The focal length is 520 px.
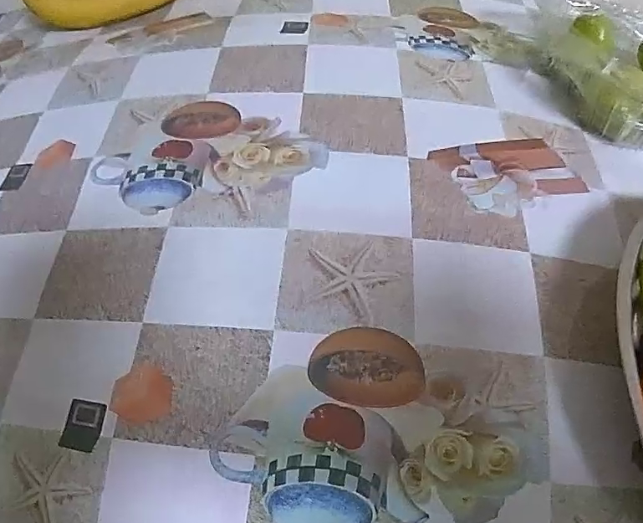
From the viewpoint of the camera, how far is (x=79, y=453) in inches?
7.98

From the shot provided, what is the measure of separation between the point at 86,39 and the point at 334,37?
22.6 cm

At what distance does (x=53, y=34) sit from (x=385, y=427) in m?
0.48

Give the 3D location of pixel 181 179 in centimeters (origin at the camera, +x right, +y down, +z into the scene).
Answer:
(-8.1, -5.1, 29.9)

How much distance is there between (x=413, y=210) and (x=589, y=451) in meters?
0.15

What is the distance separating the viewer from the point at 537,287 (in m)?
0.26

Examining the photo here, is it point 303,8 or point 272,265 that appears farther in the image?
point 303,8

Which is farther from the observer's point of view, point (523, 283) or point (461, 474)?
point (523, 283)

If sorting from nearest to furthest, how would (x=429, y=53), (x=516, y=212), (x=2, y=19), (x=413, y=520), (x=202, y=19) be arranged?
(x=413, y=520) < (x=516, y=212) < (x=429, y=53) < (x=202, y=19) < (x=2, y=19)

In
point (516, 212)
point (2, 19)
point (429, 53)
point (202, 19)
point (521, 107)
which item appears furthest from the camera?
point (2, 19)

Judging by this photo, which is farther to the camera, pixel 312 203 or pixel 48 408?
pixel 312 203

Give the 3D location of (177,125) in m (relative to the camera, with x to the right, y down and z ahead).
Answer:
(-0.091, -0.095, 0.329)

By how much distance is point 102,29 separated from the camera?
0.43 meters

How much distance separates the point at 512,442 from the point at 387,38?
312 mm

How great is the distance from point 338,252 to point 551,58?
23.5 cm

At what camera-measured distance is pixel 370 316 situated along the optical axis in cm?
24.4

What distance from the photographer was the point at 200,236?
0.898 feet

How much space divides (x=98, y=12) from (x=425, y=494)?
47.7cm

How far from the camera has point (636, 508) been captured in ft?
0.62

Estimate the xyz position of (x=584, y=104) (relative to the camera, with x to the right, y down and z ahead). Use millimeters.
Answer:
(188, -122, 323)

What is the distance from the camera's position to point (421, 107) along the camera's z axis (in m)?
0.34

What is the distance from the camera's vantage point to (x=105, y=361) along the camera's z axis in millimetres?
231

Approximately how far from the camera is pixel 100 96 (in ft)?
1.17
